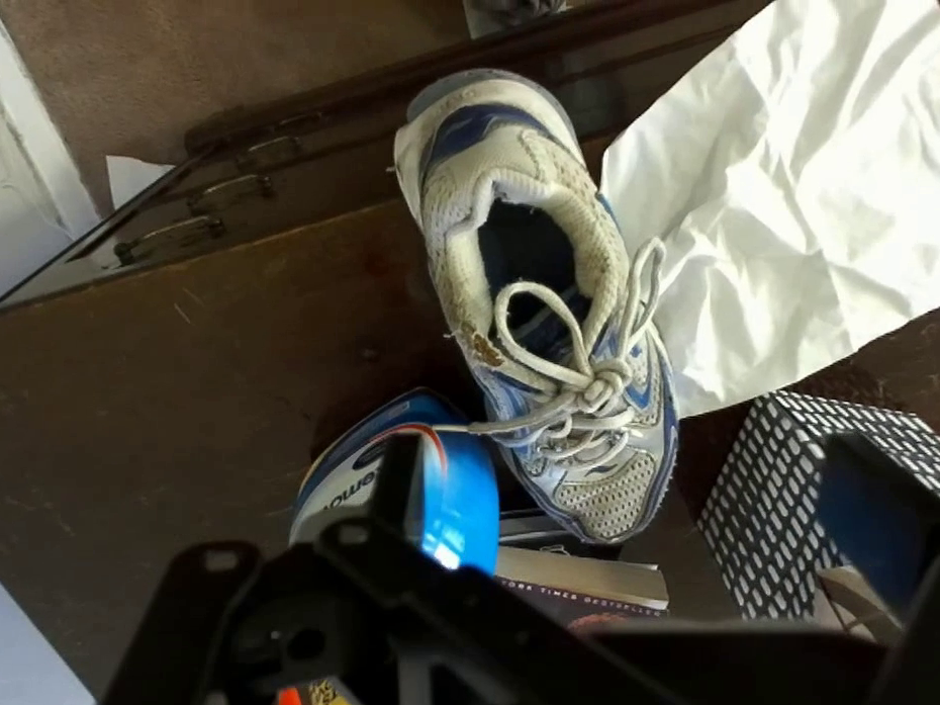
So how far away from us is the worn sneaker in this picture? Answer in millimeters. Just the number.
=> 303
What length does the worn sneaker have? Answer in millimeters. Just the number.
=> 254
